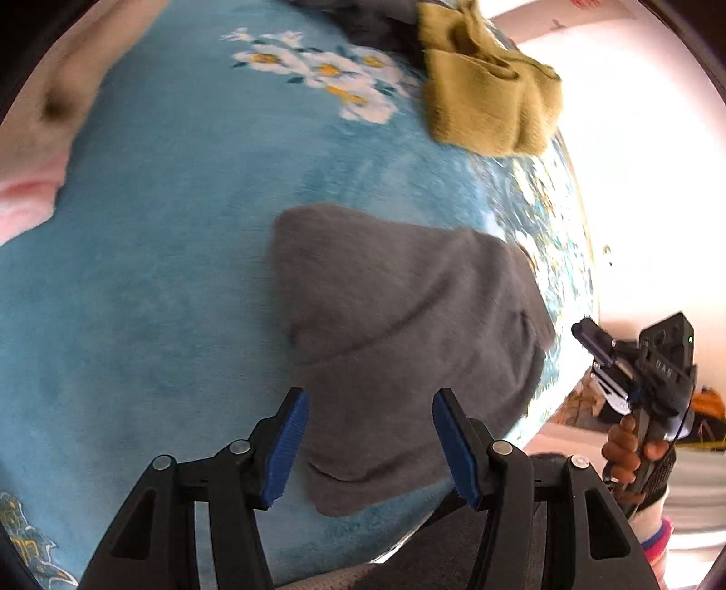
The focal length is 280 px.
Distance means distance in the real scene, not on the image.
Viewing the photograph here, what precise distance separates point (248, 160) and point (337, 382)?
0.496 ft

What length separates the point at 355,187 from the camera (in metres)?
0.200

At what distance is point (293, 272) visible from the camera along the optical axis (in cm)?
13.0

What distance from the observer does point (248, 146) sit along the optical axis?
152mm

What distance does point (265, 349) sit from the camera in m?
0.159

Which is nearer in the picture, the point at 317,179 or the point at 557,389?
the point at 317,179

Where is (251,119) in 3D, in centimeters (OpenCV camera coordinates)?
(-8.0, -14.1, 15.1)

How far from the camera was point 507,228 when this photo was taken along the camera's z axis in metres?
0.335

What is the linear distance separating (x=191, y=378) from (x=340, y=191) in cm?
16.2

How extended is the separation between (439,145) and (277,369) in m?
0.280

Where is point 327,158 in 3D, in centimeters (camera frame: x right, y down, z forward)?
(-2.7, -12.0, 18.7)

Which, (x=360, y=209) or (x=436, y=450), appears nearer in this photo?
(x=436, y=450)

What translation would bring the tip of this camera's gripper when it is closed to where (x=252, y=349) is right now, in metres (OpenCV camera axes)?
(-0.065, -0.015, 0.024)

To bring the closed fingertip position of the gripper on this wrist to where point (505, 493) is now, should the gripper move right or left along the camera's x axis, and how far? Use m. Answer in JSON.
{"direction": "right", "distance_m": 0.037}

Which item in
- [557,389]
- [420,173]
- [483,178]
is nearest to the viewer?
[420,173]

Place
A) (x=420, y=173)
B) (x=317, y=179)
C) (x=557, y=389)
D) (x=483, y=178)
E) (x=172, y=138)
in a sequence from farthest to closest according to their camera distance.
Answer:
1. (x=557, y=389)
2. (x=483, y=178)
3. (x=420, y=173)
4. (x=317, y=179)
5. (x=172, y=138)

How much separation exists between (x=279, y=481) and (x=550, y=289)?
519 millimetres

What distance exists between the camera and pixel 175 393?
12.6cm

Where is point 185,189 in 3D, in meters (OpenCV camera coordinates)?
(-0.107, -0.076, 0.131)

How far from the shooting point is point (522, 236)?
1.187 feet

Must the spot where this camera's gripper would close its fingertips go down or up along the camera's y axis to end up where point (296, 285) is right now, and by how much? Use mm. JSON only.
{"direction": "up", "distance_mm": 49}

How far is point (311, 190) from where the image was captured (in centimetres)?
18.0

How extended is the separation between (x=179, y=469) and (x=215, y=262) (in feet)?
0.382

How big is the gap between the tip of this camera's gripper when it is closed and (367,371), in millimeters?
9

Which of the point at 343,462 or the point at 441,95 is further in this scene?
the point at 441,95

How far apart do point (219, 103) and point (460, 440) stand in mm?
241

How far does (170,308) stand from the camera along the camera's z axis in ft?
0.420
